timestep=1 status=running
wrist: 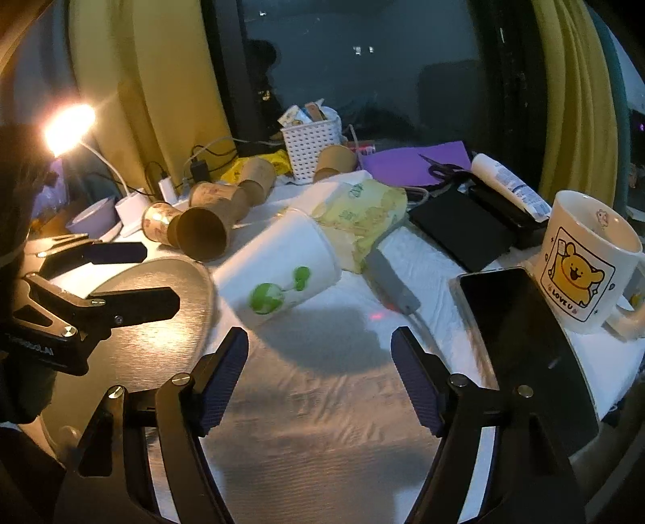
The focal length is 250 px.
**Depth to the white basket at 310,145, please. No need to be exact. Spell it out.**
Forty-one centimetres

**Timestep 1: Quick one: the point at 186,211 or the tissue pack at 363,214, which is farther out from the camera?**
The point at 186,211

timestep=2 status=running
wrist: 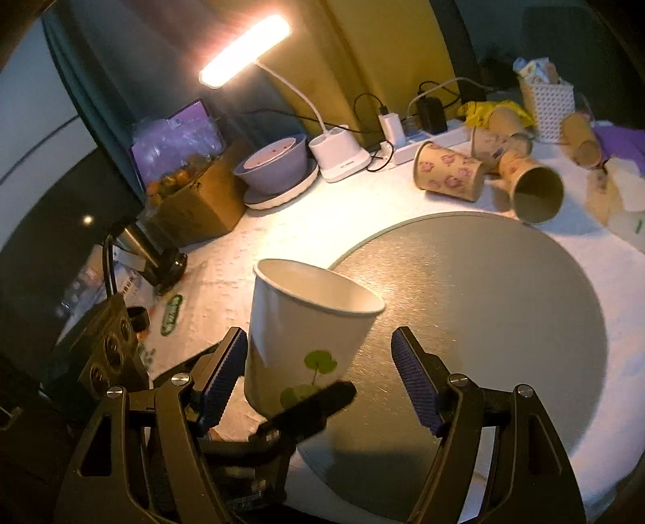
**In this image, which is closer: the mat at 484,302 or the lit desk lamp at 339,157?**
The mat

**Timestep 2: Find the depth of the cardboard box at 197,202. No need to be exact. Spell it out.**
Forty-three centimetres

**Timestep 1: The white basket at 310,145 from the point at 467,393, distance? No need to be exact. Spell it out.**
Forty-four centimetres

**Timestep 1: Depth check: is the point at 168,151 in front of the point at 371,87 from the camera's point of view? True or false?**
True

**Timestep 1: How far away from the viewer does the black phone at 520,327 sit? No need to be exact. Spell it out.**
Thirteen centimetres

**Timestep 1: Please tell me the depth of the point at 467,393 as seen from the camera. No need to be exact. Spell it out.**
Six centimetres

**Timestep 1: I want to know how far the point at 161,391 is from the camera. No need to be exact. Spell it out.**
Six centimetres

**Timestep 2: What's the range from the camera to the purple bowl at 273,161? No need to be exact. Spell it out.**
Forty-one centimetres

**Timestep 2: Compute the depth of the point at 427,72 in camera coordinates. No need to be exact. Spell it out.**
Thirty-three centimetres

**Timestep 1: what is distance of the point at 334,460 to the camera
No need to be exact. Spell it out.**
Ten centimetres

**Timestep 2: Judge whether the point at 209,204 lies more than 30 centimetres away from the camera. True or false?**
True

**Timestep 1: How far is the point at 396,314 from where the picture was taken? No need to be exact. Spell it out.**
Eighteen centimetres

